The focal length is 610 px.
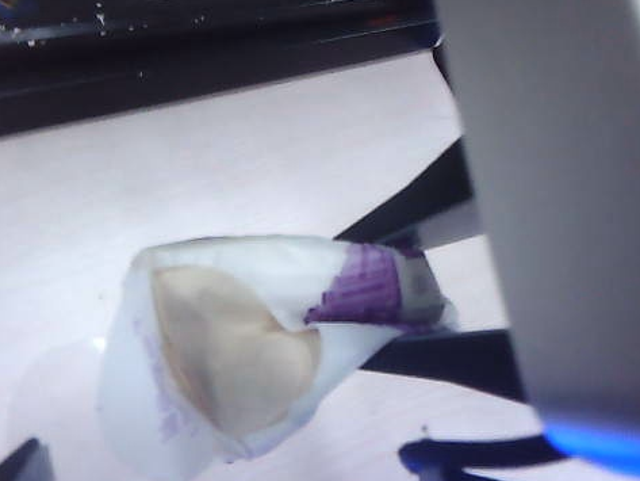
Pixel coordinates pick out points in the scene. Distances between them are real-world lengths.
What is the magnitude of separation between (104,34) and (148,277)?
17.1 cm

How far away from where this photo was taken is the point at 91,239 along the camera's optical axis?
0.270m

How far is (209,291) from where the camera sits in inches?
5.12

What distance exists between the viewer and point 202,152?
31.0cm

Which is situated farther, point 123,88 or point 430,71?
point 430,71

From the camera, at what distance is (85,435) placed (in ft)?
0.799

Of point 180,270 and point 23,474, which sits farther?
point 180,270

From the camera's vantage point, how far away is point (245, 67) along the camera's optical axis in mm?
316

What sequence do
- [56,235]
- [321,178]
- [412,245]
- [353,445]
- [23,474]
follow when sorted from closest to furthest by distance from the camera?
[23,474]
[412,245]
[56,235]
[353,445]
[321,178]

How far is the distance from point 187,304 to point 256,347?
1.7cm

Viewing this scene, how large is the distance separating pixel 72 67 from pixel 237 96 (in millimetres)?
95

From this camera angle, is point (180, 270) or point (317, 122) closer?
point (180, 270)

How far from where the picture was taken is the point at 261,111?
1.100ft

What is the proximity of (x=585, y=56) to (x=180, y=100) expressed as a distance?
0.956 feet

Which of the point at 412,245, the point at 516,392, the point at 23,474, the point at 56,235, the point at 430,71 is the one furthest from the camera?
the point at 430,71

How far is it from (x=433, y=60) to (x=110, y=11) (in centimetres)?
22.8

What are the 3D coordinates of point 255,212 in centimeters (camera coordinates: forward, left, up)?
(31.2, 3.3, 1.5)

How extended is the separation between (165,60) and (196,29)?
2.1 centimetres

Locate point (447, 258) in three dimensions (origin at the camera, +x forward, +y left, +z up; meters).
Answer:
(0.358, -0.073, -0.010)

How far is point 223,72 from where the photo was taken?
12.23 inches

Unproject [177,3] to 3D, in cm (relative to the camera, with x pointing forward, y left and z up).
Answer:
(27.6, 6.5, 10.9)

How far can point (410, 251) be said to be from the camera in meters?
0.149

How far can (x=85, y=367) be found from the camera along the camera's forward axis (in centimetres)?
25.2
